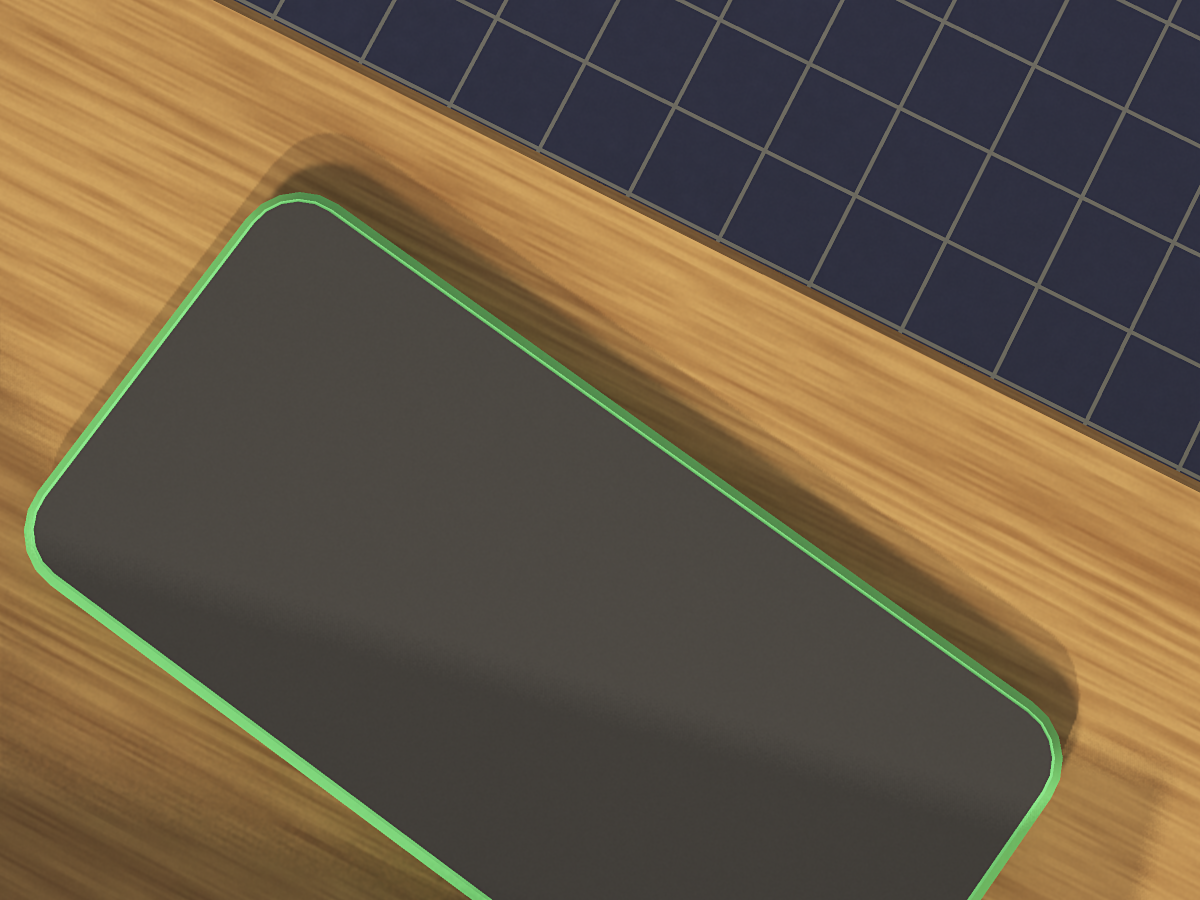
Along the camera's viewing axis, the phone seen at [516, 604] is 0.33 m out.
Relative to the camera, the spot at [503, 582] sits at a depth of 0.33 m.
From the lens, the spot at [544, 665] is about 0.33 m away.
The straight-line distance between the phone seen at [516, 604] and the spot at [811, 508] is 0.05 m.
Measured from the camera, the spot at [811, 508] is 0.34 m away.
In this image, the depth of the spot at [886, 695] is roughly 0.32 m.
